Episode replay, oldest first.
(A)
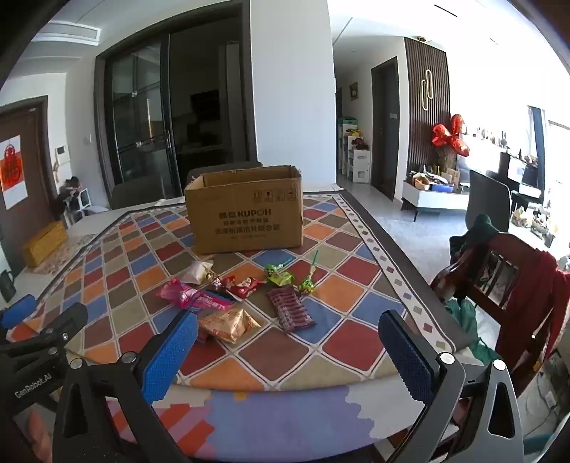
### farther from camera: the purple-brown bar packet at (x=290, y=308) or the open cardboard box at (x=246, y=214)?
open cardboard box

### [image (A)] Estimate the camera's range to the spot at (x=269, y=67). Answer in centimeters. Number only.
118.4

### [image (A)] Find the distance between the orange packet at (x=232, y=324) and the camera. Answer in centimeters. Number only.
24.5

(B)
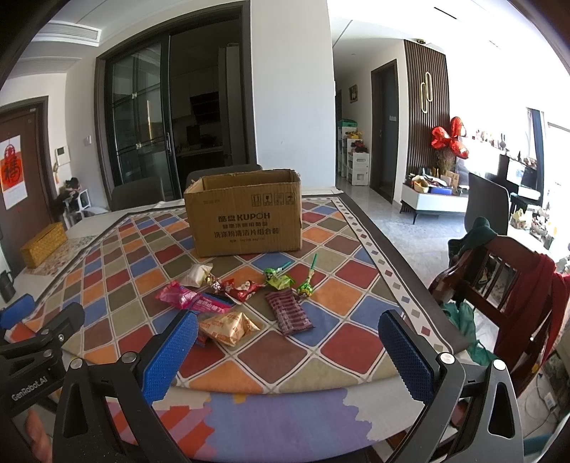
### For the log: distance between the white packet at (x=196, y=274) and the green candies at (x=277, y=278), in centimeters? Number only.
14.7

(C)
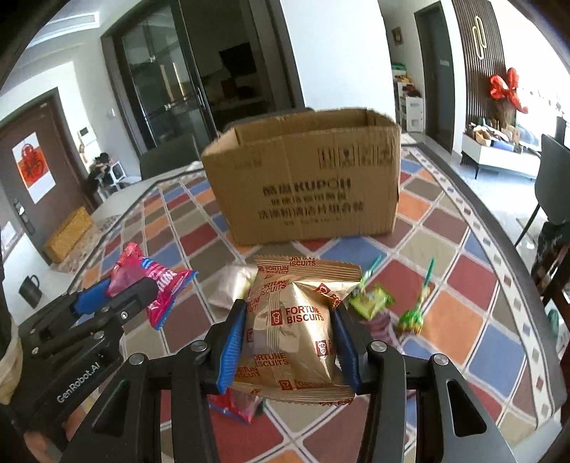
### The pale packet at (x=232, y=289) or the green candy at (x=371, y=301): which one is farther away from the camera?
pale packet

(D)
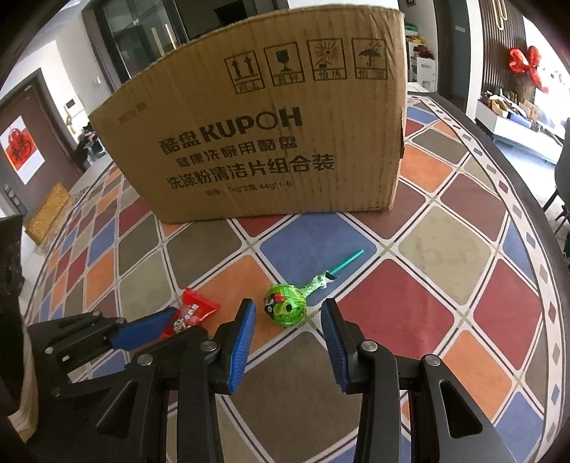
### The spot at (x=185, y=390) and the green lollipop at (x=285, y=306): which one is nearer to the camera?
spot at (x=185, y=390)

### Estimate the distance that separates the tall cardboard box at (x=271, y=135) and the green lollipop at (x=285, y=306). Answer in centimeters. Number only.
9.9

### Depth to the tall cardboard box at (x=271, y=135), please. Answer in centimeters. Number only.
12.0

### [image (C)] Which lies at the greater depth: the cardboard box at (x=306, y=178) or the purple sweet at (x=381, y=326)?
cardboard box

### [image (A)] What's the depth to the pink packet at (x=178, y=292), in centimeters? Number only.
31.5

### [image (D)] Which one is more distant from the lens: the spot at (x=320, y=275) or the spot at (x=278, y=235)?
spot at (x=278, y=235)

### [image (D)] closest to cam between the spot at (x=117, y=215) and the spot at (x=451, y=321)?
spot at (x=451, y=321)

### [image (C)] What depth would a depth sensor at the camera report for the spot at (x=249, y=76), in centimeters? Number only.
268.4

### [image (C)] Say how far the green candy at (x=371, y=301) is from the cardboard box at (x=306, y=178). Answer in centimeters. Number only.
14.8

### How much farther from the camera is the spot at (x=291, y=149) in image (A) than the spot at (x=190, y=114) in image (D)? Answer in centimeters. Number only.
140.9

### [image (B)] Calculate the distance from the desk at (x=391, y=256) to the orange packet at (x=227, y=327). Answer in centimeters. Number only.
35.9

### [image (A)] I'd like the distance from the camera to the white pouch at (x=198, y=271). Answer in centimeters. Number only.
37.2

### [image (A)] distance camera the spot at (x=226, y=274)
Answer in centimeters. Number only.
40.1

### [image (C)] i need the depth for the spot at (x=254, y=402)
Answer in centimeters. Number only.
14.9

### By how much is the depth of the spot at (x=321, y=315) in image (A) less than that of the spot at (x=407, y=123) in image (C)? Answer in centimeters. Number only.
236.1

